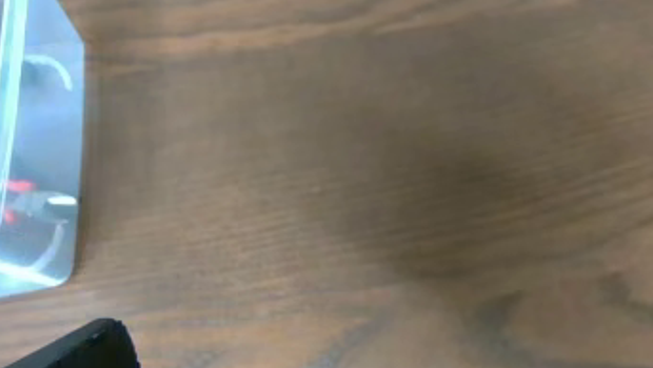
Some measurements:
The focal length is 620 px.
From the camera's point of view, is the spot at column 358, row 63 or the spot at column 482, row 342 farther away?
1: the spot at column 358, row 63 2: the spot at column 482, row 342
1
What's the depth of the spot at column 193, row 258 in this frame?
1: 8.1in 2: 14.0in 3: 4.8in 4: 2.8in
2
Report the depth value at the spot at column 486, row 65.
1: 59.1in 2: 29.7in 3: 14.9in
3
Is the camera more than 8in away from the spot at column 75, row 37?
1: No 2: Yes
2
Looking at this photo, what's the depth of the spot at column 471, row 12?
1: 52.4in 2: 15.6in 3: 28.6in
2
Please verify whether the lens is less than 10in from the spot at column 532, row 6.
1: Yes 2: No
2
